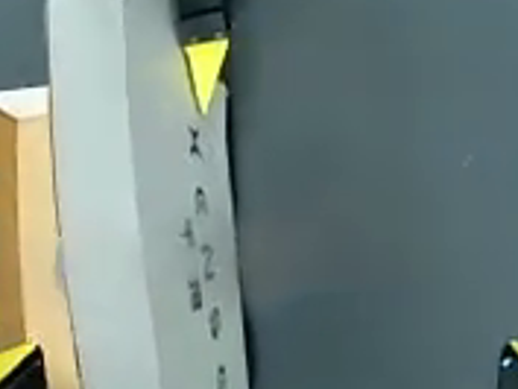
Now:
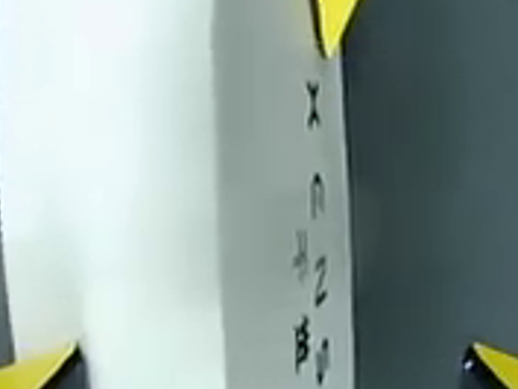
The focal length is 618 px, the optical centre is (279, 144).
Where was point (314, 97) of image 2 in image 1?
[195, 138]
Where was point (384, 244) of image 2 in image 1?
[274, 267]
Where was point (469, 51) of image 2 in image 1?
[335, 116]
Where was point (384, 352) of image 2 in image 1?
[281, 355]
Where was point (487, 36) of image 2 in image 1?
[349, 104]
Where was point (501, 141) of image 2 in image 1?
[364, 184]
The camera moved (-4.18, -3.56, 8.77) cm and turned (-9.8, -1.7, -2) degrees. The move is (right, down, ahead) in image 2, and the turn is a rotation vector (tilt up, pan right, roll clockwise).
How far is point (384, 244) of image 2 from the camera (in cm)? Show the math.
Same point in image 1: (274, 267)
Lens distortion: small
With the camera's turn undone = (274, 267) rotated by (9.8, 1.7, 2) degrees = (290, 160)
Disparity in x = 290 - 384 = -94 px
Pixels from centre = 290 - 279 = 11 px
Depth = (focal length · move right - pixels from centre · move ahead) / disparity = (618 · (-4.18) - 11 · 8.77) / (-94) = (-2583.24 - 96.47) / (-94) = -2679.71 / (-94) = 28.5 cm
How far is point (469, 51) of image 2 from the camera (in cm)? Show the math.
Same point in image 1: (335, 116)
Lens distortion: too large to triangulate
Estimated depth ≈ 27.4 cm
